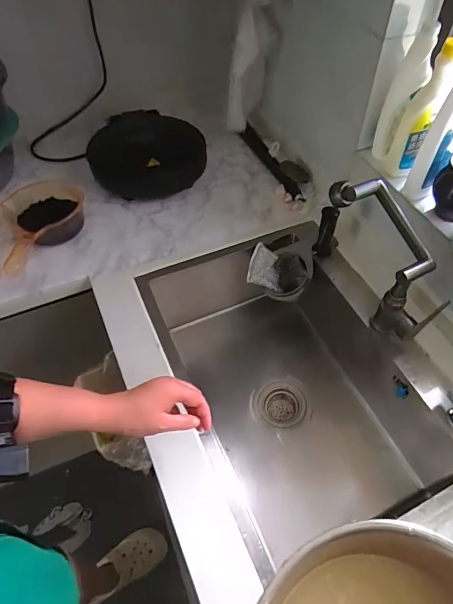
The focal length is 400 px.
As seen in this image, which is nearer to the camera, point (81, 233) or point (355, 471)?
point (355, 471)

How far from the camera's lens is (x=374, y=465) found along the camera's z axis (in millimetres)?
773

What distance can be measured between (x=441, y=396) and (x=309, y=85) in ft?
3.317

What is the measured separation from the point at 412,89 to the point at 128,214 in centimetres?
64.1

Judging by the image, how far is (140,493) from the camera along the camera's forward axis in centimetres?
130.5

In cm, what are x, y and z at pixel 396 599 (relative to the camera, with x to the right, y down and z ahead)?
(21.7, 38.0, 47.3)

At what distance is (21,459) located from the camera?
422 millimetres

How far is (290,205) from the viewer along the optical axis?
0.935m

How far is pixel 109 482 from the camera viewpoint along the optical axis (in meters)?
1.312

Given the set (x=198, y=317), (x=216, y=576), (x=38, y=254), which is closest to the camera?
(x=216, y=576)

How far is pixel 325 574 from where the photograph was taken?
18.81 inches

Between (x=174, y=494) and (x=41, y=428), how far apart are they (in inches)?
10.63

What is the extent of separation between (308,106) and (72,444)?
1349 millimetres

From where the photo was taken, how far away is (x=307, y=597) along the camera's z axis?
46.5 centimetres

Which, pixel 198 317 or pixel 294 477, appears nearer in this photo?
pixel 294 477

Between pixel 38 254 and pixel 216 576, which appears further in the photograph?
pixel 38 254

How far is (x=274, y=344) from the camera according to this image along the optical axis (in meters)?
1.114

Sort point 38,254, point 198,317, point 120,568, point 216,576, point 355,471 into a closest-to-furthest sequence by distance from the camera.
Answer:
point 216,576 < point 355,471 < point 38,254 < point 198,317 < point 120,568

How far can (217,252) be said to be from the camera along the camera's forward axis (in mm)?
872

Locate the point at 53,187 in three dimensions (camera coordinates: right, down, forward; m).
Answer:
(-0.378, -0.254, 0.929)

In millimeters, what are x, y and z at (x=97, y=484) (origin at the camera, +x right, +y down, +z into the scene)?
(-412, 593, 1307)

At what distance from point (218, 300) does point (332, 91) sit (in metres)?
0.796

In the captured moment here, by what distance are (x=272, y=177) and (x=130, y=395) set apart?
676 millimetres
